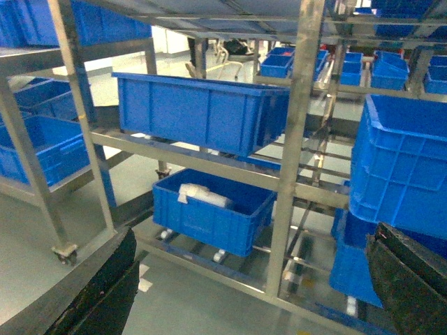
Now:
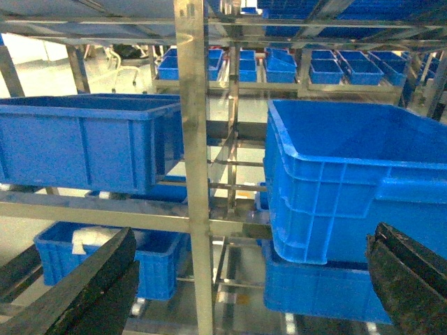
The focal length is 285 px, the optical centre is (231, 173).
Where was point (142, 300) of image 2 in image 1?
[223, 252]
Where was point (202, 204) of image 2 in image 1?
[292, 168]
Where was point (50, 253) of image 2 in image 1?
[161, 198]
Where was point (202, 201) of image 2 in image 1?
[293, 166]
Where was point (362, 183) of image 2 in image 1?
[438, 157]
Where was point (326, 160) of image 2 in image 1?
[407, 133]
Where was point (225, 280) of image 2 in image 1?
[295, 258]
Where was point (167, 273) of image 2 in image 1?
[248, 234]
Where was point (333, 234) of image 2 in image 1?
[404, 201]
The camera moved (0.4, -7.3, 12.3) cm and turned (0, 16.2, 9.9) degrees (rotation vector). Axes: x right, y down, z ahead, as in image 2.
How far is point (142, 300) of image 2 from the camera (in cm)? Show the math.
In image 1: (223, 252)
Lens distortion: small
With the camera's turn undone = (223, 252) rotated by (0, -16.2, -9.9) degrees = (155, 263)
Shift in y = 263 − 300 = -37 px
Pixels from centre = 263 − 173 = 90 px
Depth = (focal length × move down − pixels from centre × move ahead) ÷ shift = (285 × (-7.3) − 90 × 12.3) ÷ (-37) = (-2080.5 − 1107) ÷ (-37) = -3187.5 ÷ (-37) = 86.1 cm
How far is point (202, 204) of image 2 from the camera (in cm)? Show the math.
In image 1: (292, 168)
Lens distortion: small
With the camera's turn undone = (292, 168) rotated by (0, -16.2, -9.9) degrees = (209, 165)
Shift in y = 165 − 204 = -39 px
Pixels from centre = 165 − 173 = -8 px
Depth = (focal length × move down − pixels from centre × move ahead) ÷ shift = (285 × (-7.3) − (-8) × 12.3) ÷ (-39) = (-2080.5 − (-98.4)) ÷ (-39) = -1982.1 ÷ (-39) = 50.8 cm
